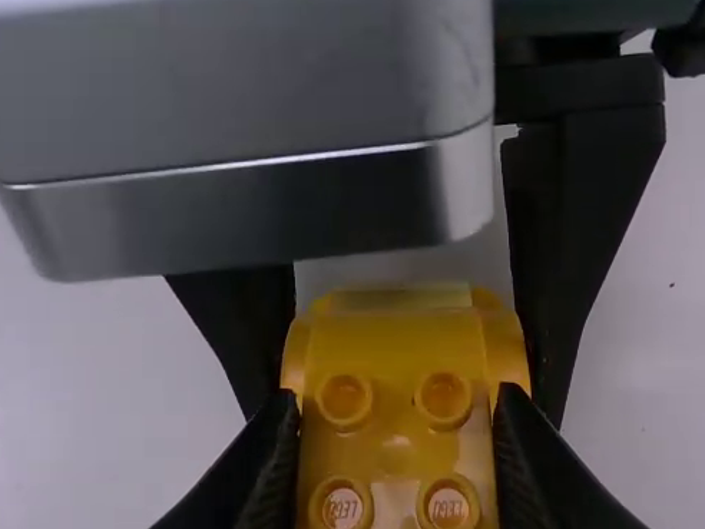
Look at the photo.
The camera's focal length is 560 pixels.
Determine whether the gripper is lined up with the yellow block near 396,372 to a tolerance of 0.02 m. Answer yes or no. Yes.
